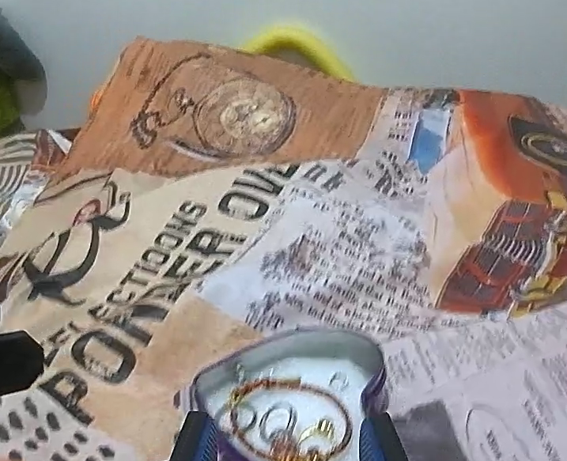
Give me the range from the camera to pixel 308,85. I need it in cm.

76.4 cm.

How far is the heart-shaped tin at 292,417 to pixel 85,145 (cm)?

53.8 cm.

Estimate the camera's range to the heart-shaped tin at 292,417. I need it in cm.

22.7 cm.

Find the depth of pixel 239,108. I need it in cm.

62.7 cm.

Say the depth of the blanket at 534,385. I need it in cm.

24.6 cm.

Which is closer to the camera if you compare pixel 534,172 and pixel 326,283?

Pixel 326,283.

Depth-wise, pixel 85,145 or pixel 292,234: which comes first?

Pixel 292,234.

